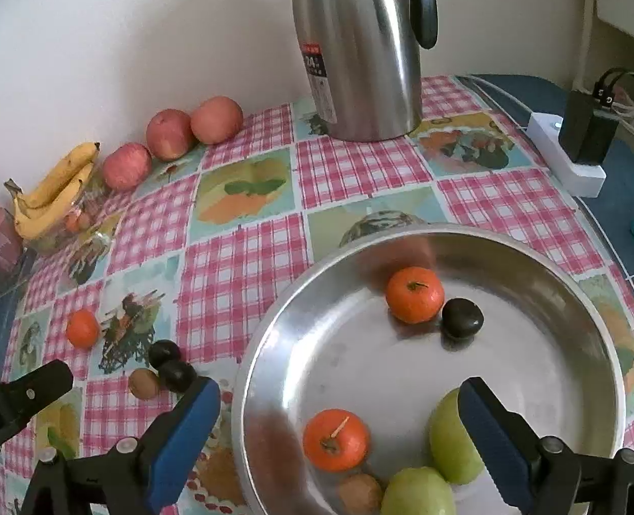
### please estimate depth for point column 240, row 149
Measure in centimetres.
37.1 centimetres

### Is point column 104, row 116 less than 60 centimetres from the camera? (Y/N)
Y

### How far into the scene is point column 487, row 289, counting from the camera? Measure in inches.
7.4 inches

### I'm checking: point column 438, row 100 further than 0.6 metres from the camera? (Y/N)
N

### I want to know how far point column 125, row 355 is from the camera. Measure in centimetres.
23.5 centimetres

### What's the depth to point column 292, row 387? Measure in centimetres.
18.2 centimetres

